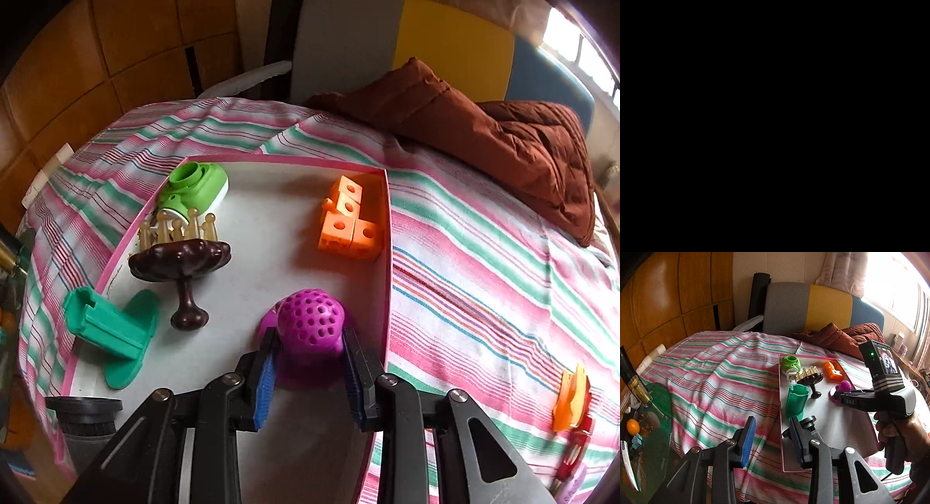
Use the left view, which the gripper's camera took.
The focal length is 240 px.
- Does the brown quilt located at column 484, row 117 lie farther from the camera than the purple perforated dome located at column 310, row 324? (yes/no)
- Yes.
- How far into the scene is the teal holder located at column 112, row 330, counting from the camera? Use centimetres. A rough figure will do. Write numbers in words.
- Ten centimetres.
- In terms of distance from the camera, by what margin does the pink-rimmed white tray located at column 388, row 248 exceed the brown massager located at column 182, row 260? Use centimetres. A rough figure will do. Write numbers in words.
- Three centimetres.
- Along the viewing direction, how far away is the surface at column 311, row 195? Use centimetres. A rough figure will do. Write numbers in words.
- Nineteen centimetres.
- In this picture, how far from the camera is the surface at column 385, row 402? Use centimetres. A rough figure will do. Write numbers in words.
- Seven centimetres.
- Which is closer to the camera if you compare the surface at column 459, row 142 and the surface at column 216, row 249?
- The surface at column 216, row 249.
- distance camera the surface at column 485, row 156
Use centimetres. A rough figure will do. Write numbers in words.
- Twenty centimetres.
